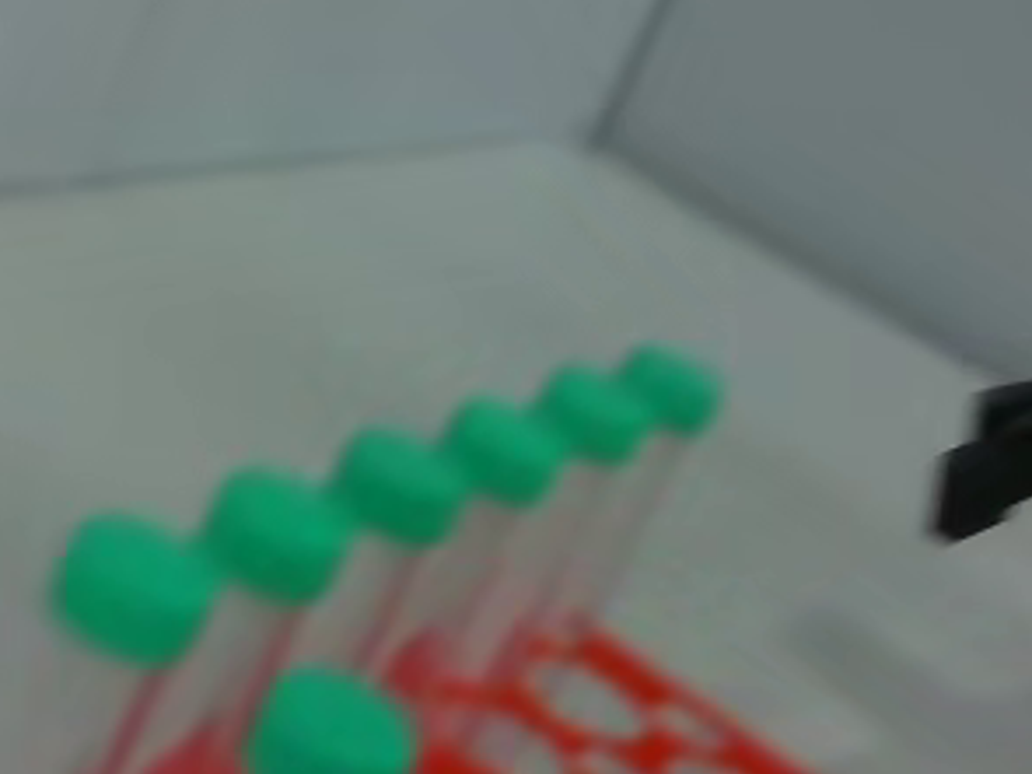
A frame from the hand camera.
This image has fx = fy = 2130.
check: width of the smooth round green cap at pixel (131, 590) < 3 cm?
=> Yes.
